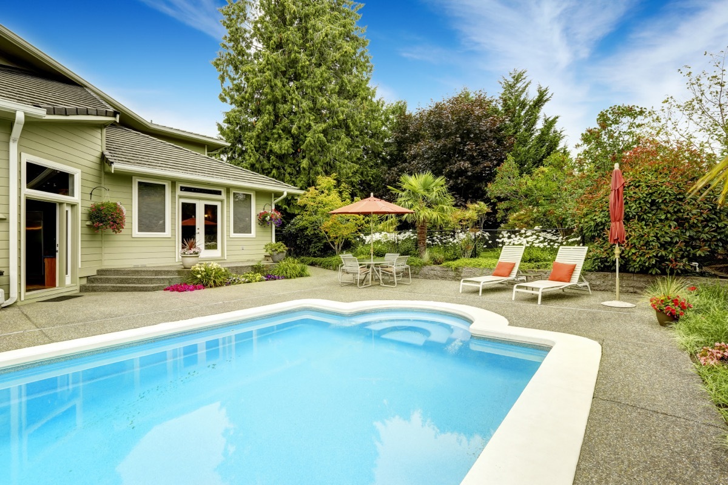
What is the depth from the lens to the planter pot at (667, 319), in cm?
534.4
